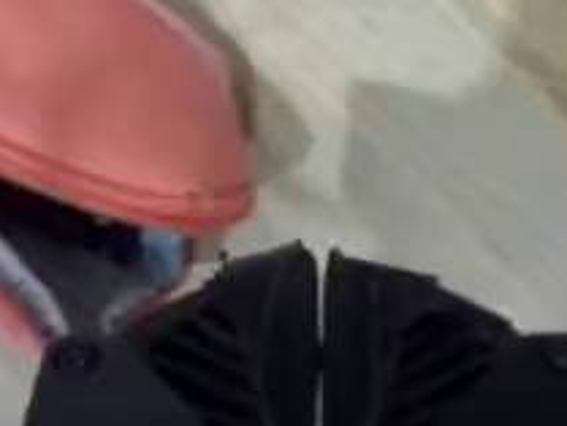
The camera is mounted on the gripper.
Q1. Check which of the spot at pixel [313, 345] and the spot at pixel [492, 150] is farther from the camera.
A1. the spot at pixel [492, 150]

Q2. please estimate depth for the spot at pixel [524, 61]
Don't use digits.
A2. two hundred eighty-eight millimetres

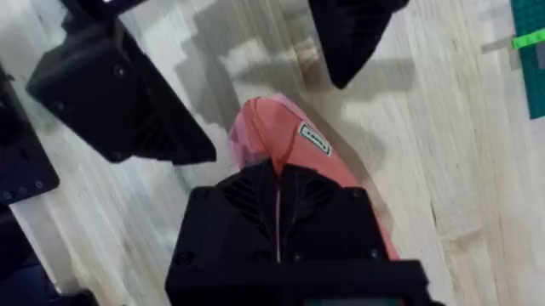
Q3. Check which of the spot at pixel [452, 236] and the spot at pixel [183, 254] is farther from the camera.
A3. the spot at pixel [452, 236]

Q4. please estimate depth for the spot at pixel [513, 93]
Don't use digits.
A4. three hundred four millimetres

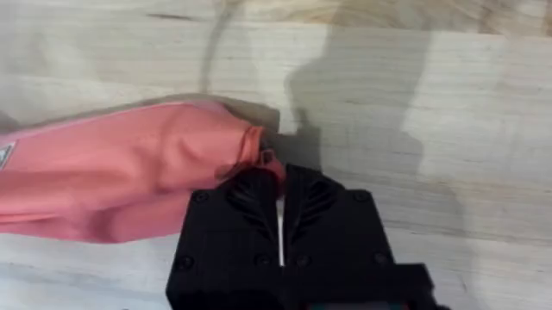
Q5. Check which of the spot at pixel [446, 260] and the spot at pixel [523, 159] is farther from the camera.
A5. the spot at pixel [446, 260]

Q6. please estimate depth for the spot at pixel [159, 132]
Don't use digits.
A6. one hundred ninety-four millimetres

